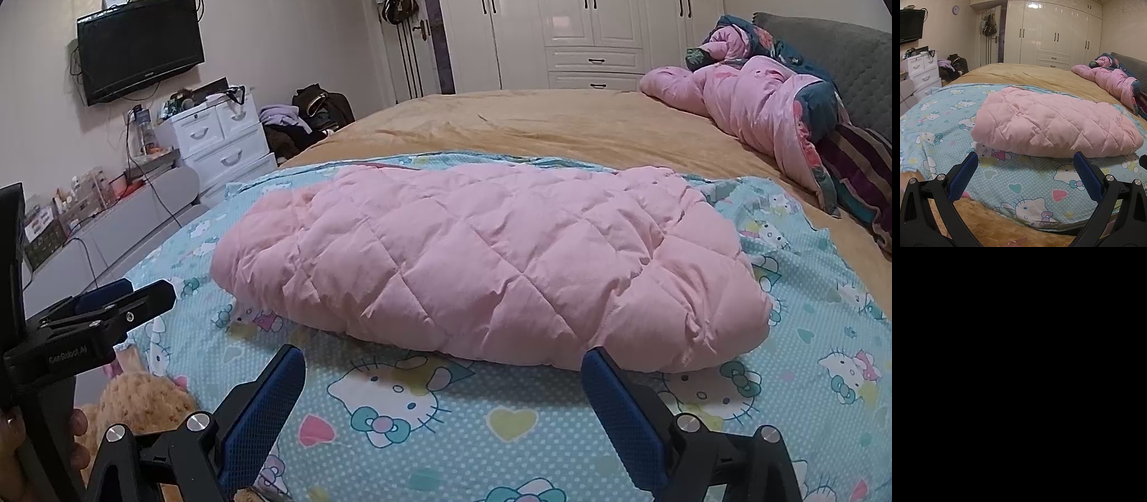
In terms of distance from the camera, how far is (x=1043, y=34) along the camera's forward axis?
6.807ft

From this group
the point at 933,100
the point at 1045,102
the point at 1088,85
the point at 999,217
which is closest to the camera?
the point at 999,217

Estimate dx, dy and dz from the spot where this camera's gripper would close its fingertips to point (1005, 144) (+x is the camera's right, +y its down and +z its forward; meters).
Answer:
(-0.041, 0.015, 0.122)

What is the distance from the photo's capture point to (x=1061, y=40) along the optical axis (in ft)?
6.973

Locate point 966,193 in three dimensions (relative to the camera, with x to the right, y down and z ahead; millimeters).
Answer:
(-121, 148, 195)

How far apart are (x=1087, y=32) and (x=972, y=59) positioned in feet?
10.387

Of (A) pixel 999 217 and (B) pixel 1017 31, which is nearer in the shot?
(A) pixel 999 217

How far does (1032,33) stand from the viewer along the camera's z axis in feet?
6.853

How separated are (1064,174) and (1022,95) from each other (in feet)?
0.931

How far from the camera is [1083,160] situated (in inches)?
3.60

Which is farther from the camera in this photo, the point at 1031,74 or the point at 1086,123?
the point at 1031,74

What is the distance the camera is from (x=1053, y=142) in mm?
251

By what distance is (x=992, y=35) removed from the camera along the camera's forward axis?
7.601ft

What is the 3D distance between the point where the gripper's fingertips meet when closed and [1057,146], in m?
0.143

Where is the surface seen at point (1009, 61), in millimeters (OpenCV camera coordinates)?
(-325, -1486, 2518)

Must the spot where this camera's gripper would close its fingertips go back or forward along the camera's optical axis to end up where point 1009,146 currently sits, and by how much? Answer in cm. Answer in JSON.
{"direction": "forward", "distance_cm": 12.5}

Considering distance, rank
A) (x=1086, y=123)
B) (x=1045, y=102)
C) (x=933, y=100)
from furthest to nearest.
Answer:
(x=933, y=100) > (x=1045, y=102) > (x=1086, y=123)

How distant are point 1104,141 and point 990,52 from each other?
330.0 cm

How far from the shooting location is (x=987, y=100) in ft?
0.989

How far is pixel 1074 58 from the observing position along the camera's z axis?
2.347 meters

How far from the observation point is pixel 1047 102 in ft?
1.108

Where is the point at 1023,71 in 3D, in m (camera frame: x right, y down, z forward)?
(-0.004, -0.587, 1.238)

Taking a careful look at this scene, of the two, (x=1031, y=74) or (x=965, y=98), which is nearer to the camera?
(x=965, y=98)

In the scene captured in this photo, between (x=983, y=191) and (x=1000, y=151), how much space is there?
0.392ft

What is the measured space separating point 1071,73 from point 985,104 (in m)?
1.675

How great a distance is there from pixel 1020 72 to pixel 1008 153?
1.067 metres

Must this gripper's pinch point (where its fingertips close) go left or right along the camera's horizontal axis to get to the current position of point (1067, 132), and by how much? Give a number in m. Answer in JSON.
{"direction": "right", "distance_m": 0.100}
